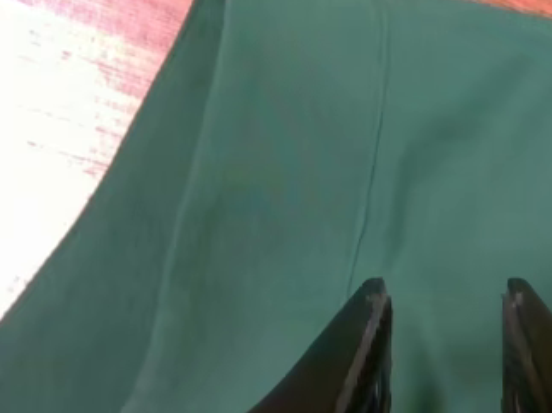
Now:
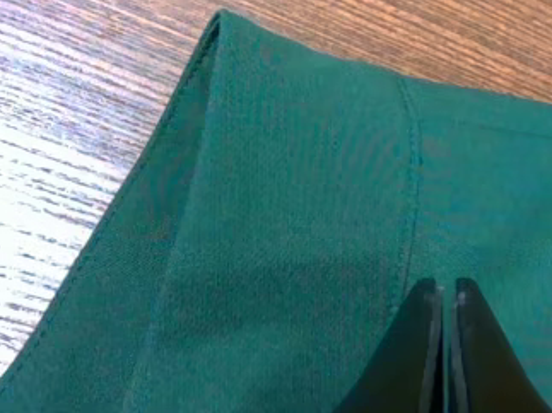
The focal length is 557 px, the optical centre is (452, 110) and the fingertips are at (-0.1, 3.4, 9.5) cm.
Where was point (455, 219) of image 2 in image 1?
[415, 107]
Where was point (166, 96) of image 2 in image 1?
[188, 1]
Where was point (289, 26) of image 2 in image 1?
out of view
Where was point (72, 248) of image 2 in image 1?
[128, 113]
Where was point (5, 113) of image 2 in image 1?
[68, 12]
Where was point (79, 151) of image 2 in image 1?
[126, 42]
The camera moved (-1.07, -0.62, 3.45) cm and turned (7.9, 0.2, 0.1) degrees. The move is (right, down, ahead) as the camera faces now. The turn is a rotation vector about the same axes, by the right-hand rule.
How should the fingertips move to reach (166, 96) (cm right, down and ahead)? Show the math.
Match in image 1: (188, 1)
Lens distortion: small
With the camera's turn undone = (188, 1) rotated by (-7.9, -0.2, -0.1) degrees = (190, 79)
Shift in x = 190 - 166 = 24 px
Pixels from centre = 190 - 452 = -262 px
Depth = (focal length * move right - pixels from centre * move ahead) / shift = (557 * (-1.07) - (-262) * 3.45) / 24 = (-595.99 - (-903.9)) / 24 = 307.91 / 24 = 12.8 cm
Right of the camera = (x - centre x) * depth / focal length = (166 - 452) * 12.8 / 557 = -6.6 cm
Down from the camera = (y - centre y) * depth / focal length = (96 - 110) * 12.8 / 557 = -0.3 cm
From the fingertips = (right, down, depth) - fingertips = (-6.6, -0.3, 12.8) - (-0.1, 3.4, 9.5) = (-6.5, -3.7, 3.3) cm
Would closing now pinch that exact spot? no
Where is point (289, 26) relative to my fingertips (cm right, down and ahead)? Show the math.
Match in image 1: out of view, so can't triangulate
Estimated depth ≈ 14.2 cm
Right of the camera = (x - centre x) * depth / focal length = (289 - 452) * 14.2 / 557 = -4.2 cm
Down from the camera = (y - centre y) * depth / focal length = (26 - 110) * 14.2 / 557 = -2.1 cm
From the fingertips = (right, down, depth) - fingertips = (-4.2, -2.1, 14.2) - (-0.1, 3.4, 9.5) = (-4.1, -5.5, 4.7) cm
Would closing now pinch that exact spot? no
